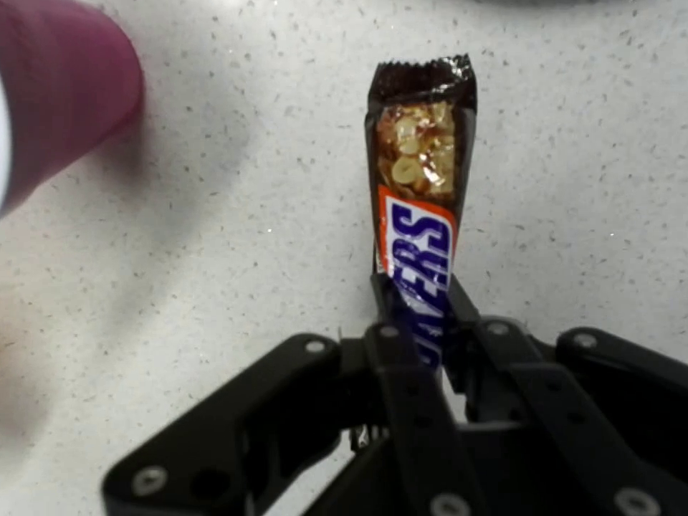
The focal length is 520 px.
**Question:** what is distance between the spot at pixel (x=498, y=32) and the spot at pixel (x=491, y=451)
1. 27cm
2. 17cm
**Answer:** 2

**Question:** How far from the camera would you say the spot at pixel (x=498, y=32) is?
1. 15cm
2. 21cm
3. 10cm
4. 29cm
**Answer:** 2

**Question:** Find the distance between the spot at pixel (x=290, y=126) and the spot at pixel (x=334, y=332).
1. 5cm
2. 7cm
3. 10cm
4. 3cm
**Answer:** 3

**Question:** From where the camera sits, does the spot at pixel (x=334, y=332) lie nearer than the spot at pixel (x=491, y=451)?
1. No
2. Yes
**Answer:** 1

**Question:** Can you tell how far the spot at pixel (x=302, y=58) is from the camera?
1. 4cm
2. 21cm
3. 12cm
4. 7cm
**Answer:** 2

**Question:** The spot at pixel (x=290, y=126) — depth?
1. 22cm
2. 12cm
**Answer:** 1

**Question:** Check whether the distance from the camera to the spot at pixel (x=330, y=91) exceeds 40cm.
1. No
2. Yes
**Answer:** 1

